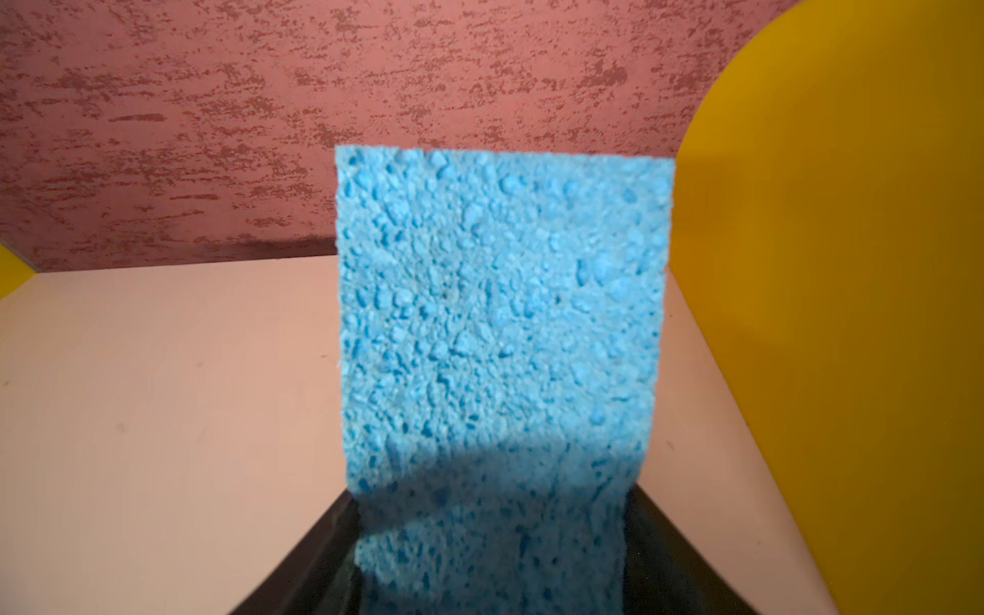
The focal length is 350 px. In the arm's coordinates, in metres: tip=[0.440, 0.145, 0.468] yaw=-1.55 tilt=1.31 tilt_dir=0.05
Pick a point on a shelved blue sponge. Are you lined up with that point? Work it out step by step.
Shelved blue sponge: at (504, 254)
Going straight down, the gripper lands at: (487, 498)
Gap right in the picture: about 0.011 m
Gap up in the picture: about 0.020 m
Picture right, in the arm's axes = (cos(yaw), sin(yaw)) = (cos(-1.55), sin(-1.55)) = (0.021, -1.000)
Picture up, in the arm's axes = (-sin(yaw), cos(yaw)) = (1.000, 0.021)
Move = gap right * picture right + gap up * picture up = 0.011 * (0.021, -1.000) + 0.020 * (1.000, 0.021) = (0.020, -0.011) m
Goal = tip + move = (0.440, 0.145) + (0.020, -0.011) = (0.460, 0.134) m
Distance to move = sqrt(0.020^2 + (-0.011)^2) = 0.023 m
Lined up (within 0.02 m)? 0.023 >= 0.02, so no
